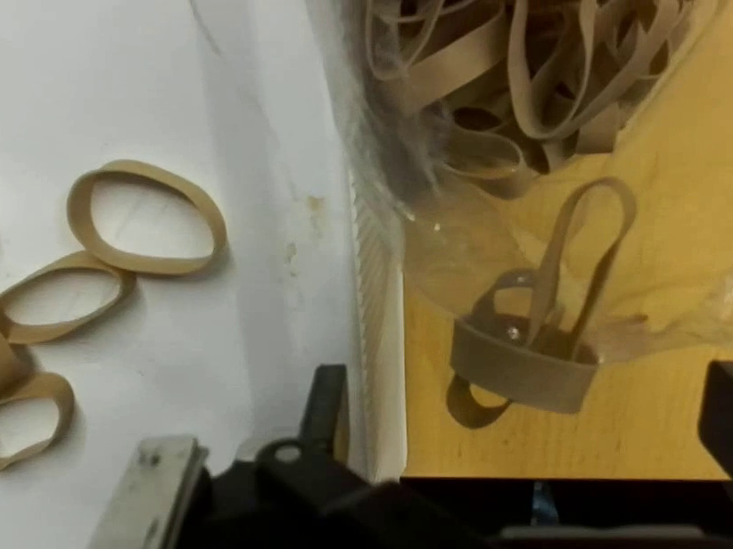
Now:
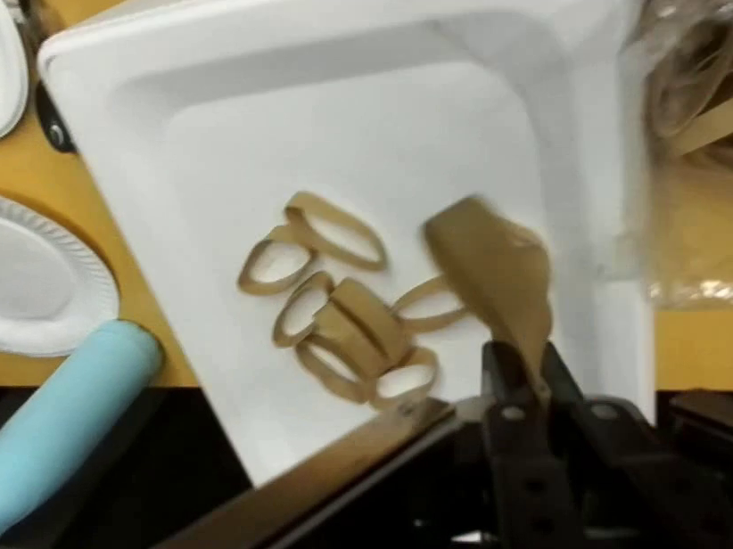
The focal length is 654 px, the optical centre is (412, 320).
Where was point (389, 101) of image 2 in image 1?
out of view
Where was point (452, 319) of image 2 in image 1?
[92, 326]
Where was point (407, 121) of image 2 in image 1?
out of view
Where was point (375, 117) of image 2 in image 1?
out of view
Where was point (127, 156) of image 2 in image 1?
out of view
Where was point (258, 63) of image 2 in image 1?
out of view
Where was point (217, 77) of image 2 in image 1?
out of view
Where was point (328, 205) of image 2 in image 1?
out of view
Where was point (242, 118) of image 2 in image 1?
out of view
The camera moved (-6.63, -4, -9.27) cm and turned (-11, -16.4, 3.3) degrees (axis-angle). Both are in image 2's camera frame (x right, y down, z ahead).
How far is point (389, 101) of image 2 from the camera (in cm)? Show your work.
Match in image 1: out of view, so can't triangulate
Estimated depth ≈ 28.2 cm
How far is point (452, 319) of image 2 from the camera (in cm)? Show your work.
Match in image 1: (92, 326)
Lens distortion: small
Without the rotation = (92, 326) rotated by (11, 16.4, -3.3) degrees = (295, 216)
Shift in x = 295 − 452 = -157 px
Pixels from centre = 295 − 412 = -117 px
Depth = (focal length × move right − pixels from centre × move ahead) ÷ shift = (654 × (-6.63) − (-117) × (-9.27)) ÷ (-157) = (-4336.02 − 1084.59) ÷ (-157) = -5420.61 ÷ (-157) = 34.5 cm
